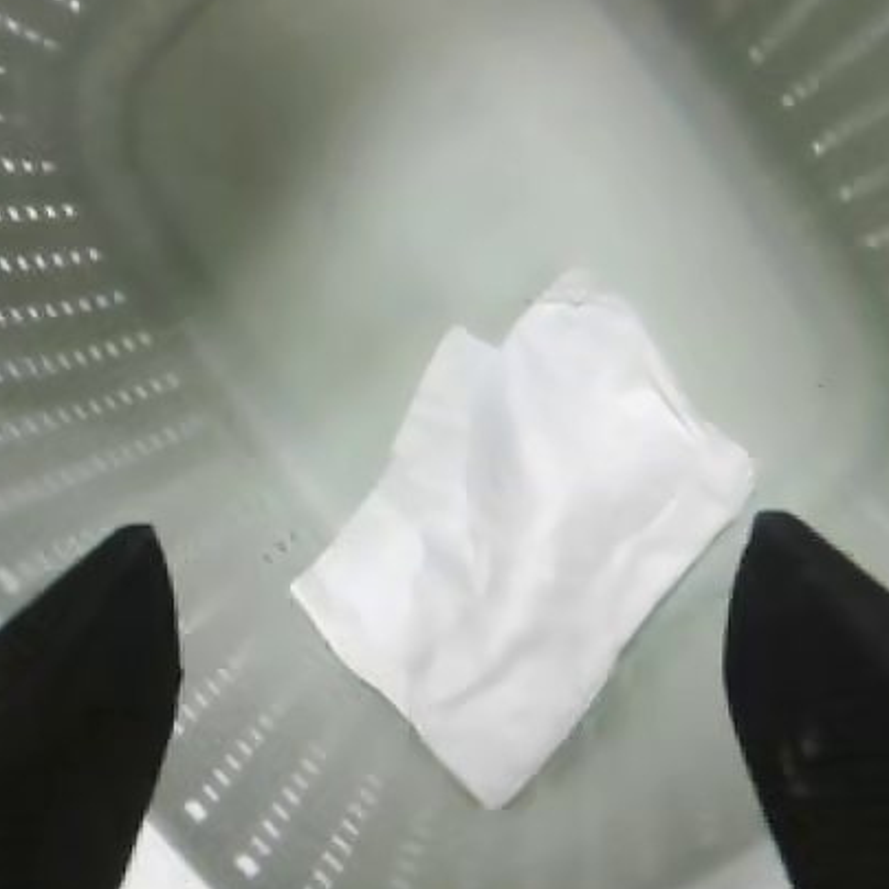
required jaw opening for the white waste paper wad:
8.0 centimetres.
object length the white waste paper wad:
11.4 centimetres.
